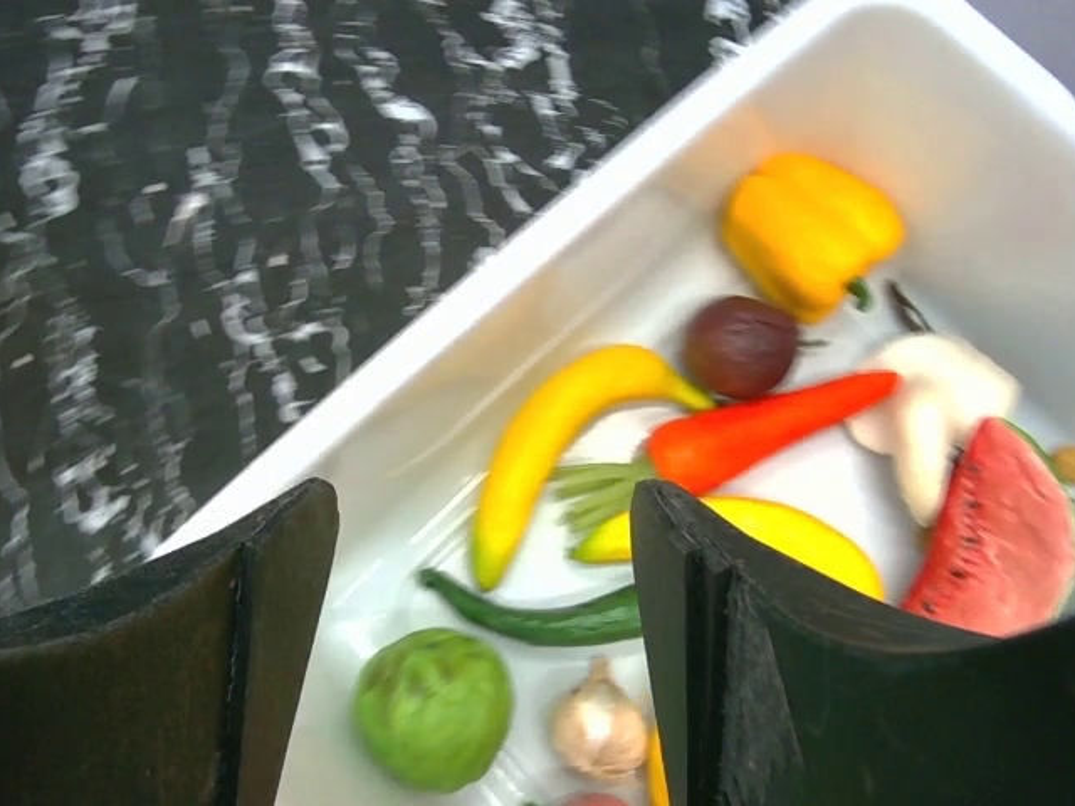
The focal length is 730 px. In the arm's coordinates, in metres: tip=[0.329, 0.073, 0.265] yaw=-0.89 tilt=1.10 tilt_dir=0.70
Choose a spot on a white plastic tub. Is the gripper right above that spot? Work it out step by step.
White plastic tub: pixel (1057, 261)
Where the gripper would land: (507, 542)
Offset right in the picture ≈ 0.255 m
Offset up in the picture ≈ 0.123 m
Picture right, in the arm's axes = (cos(yaw), sin(yaw)) = (cos(-0.89), sin(-0.89)) = (0.629, -0.777)
Picture up, in the arm's axes = (-sin(yaw), cos(yaw)) = (0.777, 0.629)
Move = offset right * picture right + offset up * picture up = 0.255 * (0.629, -0.777) + 0.123 * (0.777, 0.629) = (0.256, -0.121) m
New position = tip + move = (0.329, 0.073) + (0.256, -0.121) = (0.585, -0.048) m
Length of the move = sqrt(0.256^2 + (-0.121)^2) = 0.283 m
Lined up (within 0.02 m)? 0.283 >= 0.02, so no
